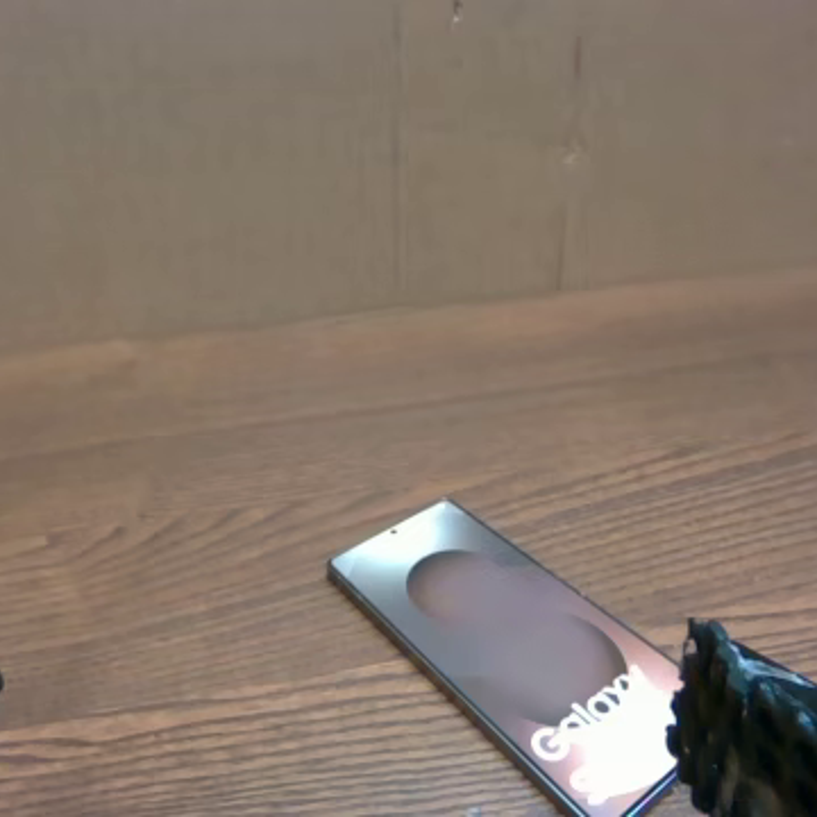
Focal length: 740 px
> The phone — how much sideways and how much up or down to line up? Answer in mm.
84 mm to the right / 147 mm down
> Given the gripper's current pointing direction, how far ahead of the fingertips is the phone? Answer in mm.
about 143 mm
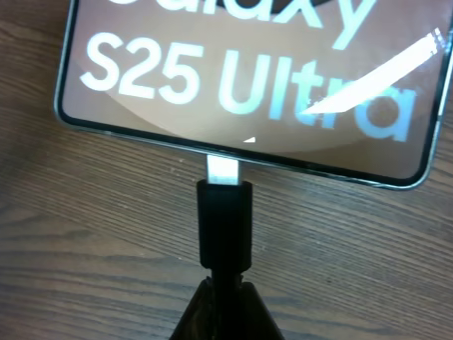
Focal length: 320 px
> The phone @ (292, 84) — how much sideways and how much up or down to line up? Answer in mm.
11 mm to the right / 62 mm up
